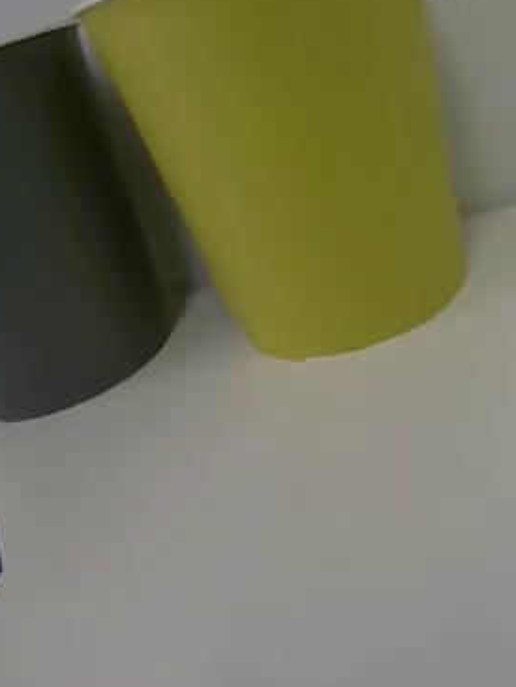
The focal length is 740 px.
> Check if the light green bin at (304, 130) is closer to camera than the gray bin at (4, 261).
yes
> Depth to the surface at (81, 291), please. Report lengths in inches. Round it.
Close to 19 in.
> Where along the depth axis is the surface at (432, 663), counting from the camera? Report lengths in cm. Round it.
I'd estimate 24 cm.
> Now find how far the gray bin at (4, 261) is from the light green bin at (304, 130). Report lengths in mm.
Roughly 210 mm.
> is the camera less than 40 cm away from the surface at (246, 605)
yes
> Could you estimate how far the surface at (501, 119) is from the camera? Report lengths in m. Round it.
0.53 m, roughly.
